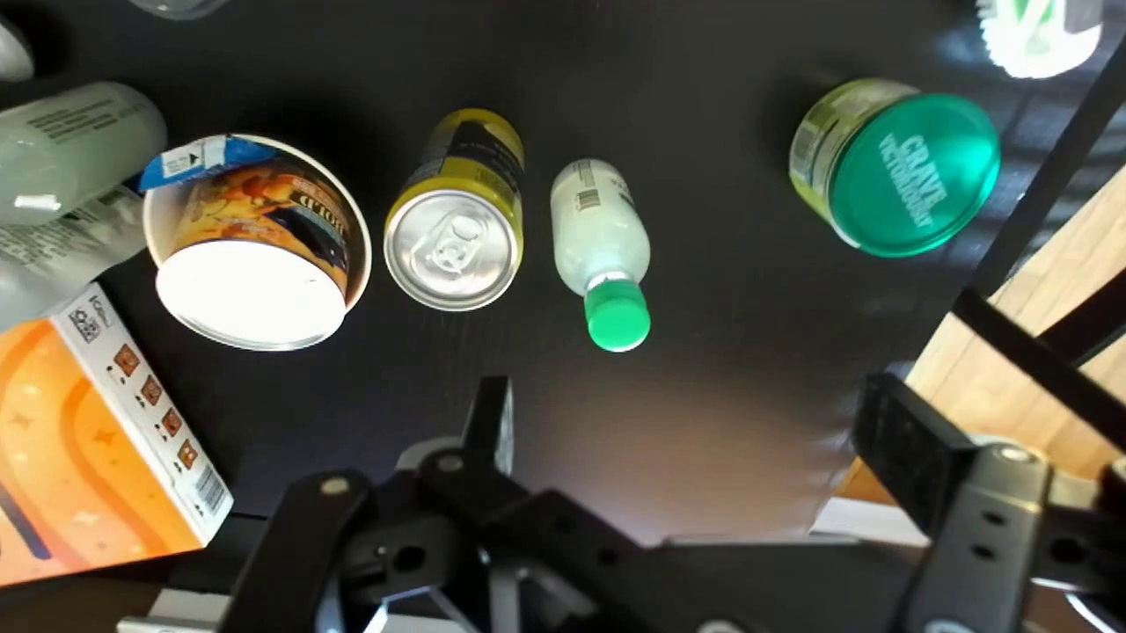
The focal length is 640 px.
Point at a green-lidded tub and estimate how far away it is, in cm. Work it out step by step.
Location: (888, 168)
Endpoints: (873, 255), (911, 87)
Span in the image = √((911 - 873)² + (255 - 87)²) = 172 px
Physical span ≈ 8.6 cm
Depth = focal length × physical span / span in the image = 640 × 8.6 / 172 = 32.0 cm
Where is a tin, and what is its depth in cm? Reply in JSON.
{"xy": [265, 237], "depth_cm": 30.4}
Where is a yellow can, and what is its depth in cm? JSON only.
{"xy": [454, 234], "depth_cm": 26.5}
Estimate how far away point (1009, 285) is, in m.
1.385
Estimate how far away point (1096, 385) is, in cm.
65.8
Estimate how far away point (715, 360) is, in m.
0.477
